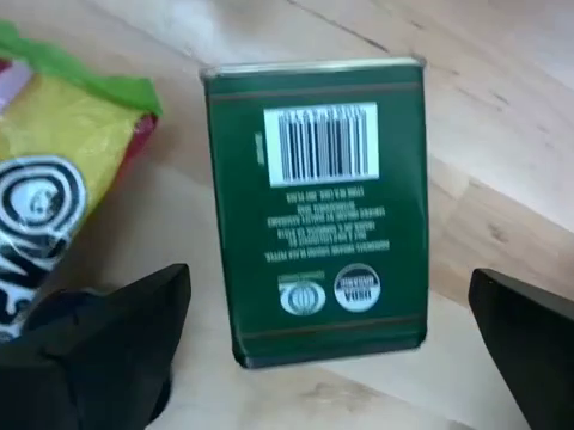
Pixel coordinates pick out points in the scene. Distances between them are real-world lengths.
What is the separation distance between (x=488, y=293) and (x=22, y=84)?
0.423ft

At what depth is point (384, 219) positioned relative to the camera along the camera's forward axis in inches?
4.10

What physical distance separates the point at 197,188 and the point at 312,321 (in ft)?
0.189

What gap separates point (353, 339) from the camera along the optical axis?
0.358ft

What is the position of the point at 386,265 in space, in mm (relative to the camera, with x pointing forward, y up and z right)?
(107, -14, 28)

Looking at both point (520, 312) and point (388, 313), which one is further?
point (388, 313)

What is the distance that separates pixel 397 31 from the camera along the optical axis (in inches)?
5.02

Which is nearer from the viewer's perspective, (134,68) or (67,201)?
(67,201)

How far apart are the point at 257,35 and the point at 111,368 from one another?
10.2 centimetres

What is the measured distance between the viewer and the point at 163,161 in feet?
0.416

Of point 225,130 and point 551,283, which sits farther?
point 551,283

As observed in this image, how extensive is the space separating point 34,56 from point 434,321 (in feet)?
0.501

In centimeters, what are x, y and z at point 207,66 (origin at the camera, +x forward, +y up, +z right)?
(12.3, 4.7, -2.5)

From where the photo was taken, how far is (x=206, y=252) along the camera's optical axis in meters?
0.133

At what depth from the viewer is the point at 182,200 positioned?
129 mm

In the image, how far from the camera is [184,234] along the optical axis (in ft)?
0.431

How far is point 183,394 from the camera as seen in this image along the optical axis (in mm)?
141

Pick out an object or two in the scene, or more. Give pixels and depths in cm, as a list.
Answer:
- green box (319, 209): 10.1 cm
